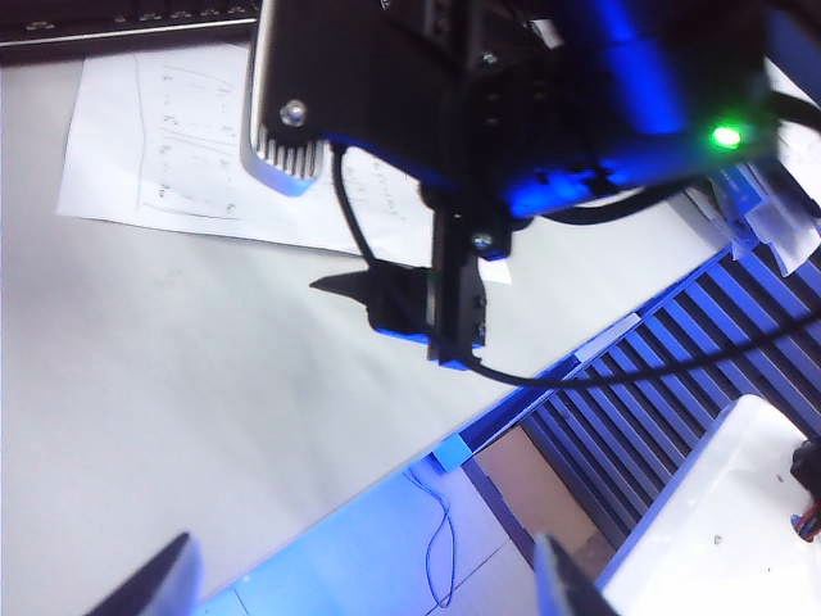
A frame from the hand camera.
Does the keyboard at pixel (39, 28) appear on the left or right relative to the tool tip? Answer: left
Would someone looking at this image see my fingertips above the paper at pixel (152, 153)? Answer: No.
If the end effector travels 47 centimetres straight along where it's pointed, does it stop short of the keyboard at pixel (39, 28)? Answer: No
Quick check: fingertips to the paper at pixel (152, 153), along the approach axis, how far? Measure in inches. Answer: Estimated 11.3 inches.
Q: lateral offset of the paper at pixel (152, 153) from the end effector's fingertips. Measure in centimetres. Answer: Something like 15.5 centimetres left.
